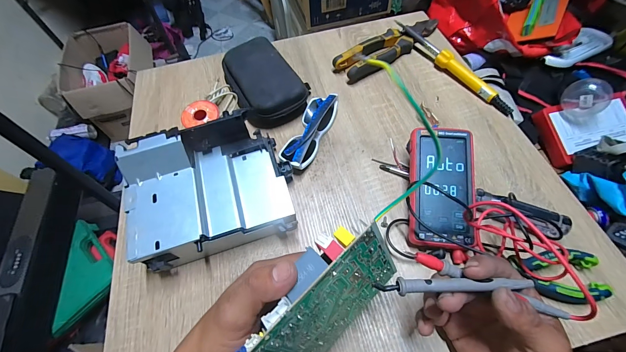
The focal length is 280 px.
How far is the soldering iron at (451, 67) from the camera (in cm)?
48.6
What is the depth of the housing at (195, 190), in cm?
35.0
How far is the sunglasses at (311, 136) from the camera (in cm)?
42.8
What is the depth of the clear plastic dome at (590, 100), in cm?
73.2
